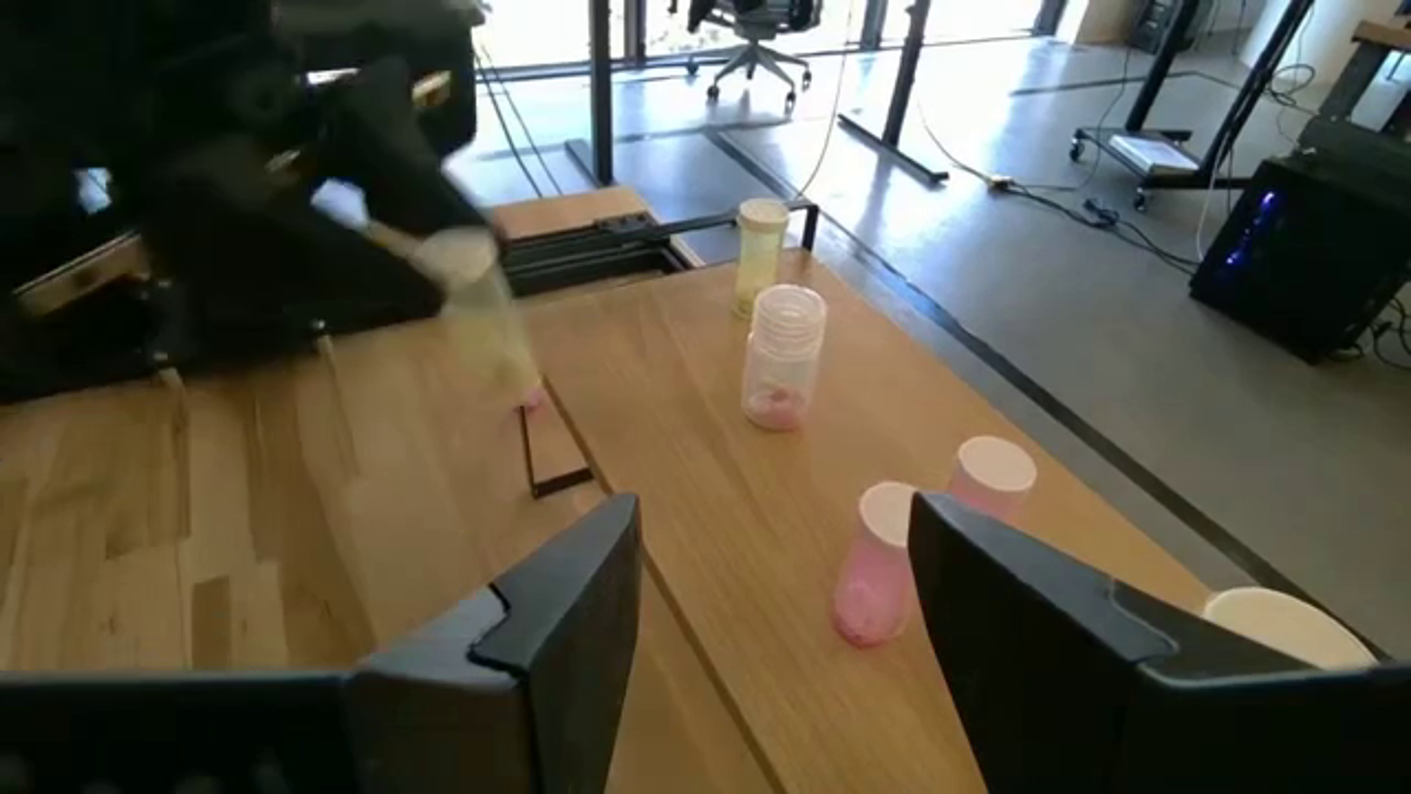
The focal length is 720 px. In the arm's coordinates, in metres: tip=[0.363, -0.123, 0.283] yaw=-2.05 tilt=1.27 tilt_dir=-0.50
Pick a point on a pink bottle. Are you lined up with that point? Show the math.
Pink bottle: at (874, 596)
Spot straight below the gripper: below the image
Offset right in the image ~ 0.049 m
Offset up in the image ~ 0.076 m
Image right, in the arm's axes = (cos(yaw), sin(yaw)) = (cos(-2.05), sin(-2.05)) = (-0.461, -0.887)
Image up, in the arm's axes = (-sin(yaw), cos(yaw)) = (0.887, -0.461)
Move = offset right * image right + offset up * image up = 0.049 * (-0.461, -0.887) + 0.076 * (0.887, -0.461) = (0.045, -0.078) m
Goal = tip + move = (0.363, -0.123) + (0.045, -0.078) = (0.408, -0.201) m
Distance to move = sqrt(0.045**2 + (-0.078)**2) = 0.090 m
Lined up (within 0.02 m)? 0.090 >= 0.02, so no
